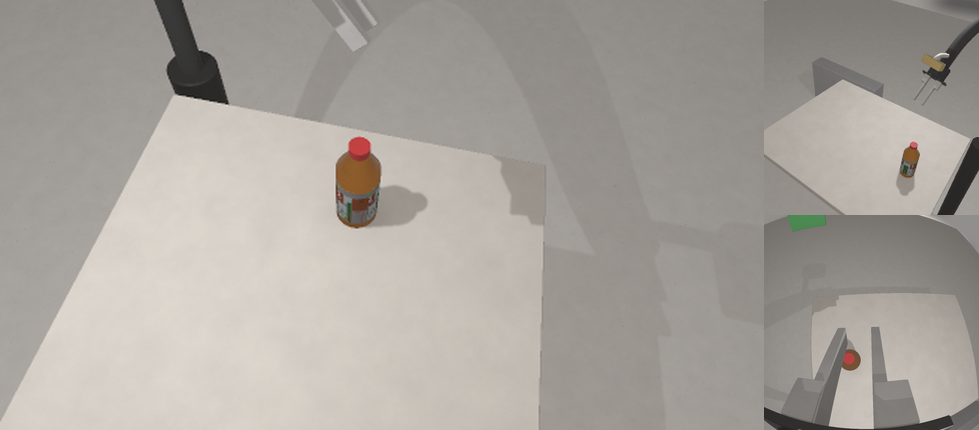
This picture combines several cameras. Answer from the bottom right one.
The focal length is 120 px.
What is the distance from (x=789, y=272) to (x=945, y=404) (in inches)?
89.63

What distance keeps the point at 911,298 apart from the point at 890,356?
1.013 feet

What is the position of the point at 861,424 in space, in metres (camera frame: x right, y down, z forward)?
(-0.041, 0.399, 0.374)

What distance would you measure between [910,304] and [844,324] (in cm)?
33.1

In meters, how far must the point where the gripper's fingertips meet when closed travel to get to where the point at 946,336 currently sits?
0.586

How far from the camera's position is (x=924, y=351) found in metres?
0.513

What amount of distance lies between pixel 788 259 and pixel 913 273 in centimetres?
214.7

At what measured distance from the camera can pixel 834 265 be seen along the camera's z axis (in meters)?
1.644

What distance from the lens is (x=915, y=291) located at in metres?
1.640

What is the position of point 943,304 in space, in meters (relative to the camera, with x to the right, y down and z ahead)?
(0.405, -0.101, 0.623)

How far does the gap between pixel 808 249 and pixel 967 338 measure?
245.8 centimetres

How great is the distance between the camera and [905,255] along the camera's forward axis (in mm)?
1926

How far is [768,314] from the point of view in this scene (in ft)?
4.133

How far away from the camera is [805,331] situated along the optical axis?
49.62 inches

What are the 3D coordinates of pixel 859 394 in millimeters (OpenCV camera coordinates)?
(-45, 273, 422)

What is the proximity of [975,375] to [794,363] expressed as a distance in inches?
61.28

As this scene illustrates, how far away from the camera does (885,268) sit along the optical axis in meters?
1.727

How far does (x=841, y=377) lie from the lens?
0.437 meters

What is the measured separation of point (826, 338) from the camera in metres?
0.484
